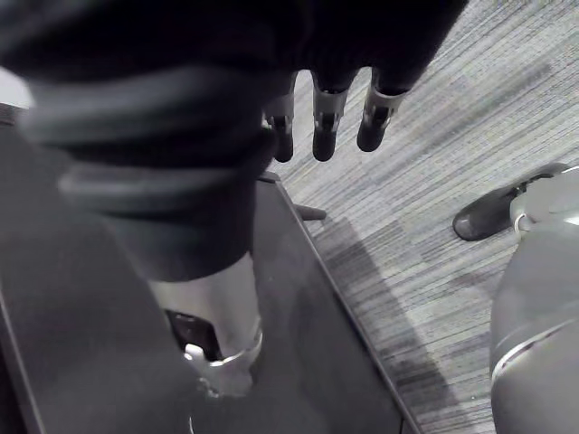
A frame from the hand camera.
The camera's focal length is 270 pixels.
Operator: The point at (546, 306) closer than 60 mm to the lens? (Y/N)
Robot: N
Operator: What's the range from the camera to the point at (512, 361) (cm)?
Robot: 12.7 cm
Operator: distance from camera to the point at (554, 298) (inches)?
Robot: 5.5 in
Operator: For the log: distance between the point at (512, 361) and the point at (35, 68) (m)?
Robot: 0.191 m
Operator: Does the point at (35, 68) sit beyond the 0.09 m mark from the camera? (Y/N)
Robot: N
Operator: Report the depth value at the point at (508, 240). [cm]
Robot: 50.0 cm
